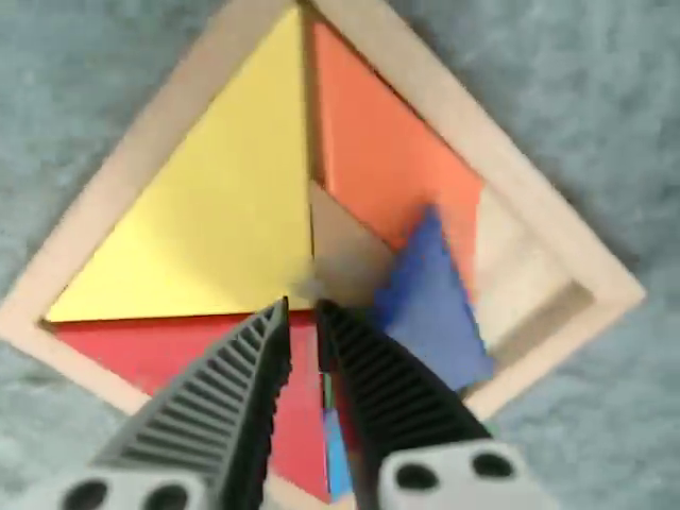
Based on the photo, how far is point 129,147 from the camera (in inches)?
4.00

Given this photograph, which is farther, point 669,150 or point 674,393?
point 674,393

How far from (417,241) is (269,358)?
0.141 feet

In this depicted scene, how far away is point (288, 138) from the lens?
0.336 feet

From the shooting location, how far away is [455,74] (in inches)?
3.94

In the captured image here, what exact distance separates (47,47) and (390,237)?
3.26 inches

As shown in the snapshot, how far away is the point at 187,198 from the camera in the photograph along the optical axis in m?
0.108

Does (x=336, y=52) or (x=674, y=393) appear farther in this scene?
(x=674, y=393)

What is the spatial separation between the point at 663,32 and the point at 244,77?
0.273 feet

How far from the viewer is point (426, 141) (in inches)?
4.11

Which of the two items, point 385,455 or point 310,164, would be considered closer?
point 385,455

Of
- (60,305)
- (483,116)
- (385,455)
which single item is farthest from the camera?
(60,305)

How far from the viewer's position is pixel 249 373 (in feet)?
0.319

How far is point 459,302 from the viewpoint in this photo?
11.9cm

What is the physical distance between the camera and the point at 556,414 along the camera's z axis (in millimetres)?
140

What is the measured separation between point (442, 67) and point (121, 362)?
0.349 feet

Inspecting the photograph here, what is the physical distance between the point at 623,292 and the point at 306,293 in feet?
0.255

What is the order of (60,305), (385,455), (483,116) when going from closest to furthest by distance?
(385,455) → (483,116) → (60,305)

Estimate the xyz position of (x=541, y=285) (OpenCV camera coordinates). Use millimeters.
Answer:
(54, 9, 122)

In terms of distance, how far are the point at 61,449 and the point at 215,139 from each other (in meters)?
0.112

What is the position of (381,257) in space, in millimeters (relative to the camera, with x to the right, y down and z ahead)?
(13, 2, 117)

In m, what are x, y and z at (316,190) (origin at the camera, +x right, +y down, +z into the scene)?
(-0.003, -0.013, 0.108)

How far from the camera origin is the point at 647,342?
128mm
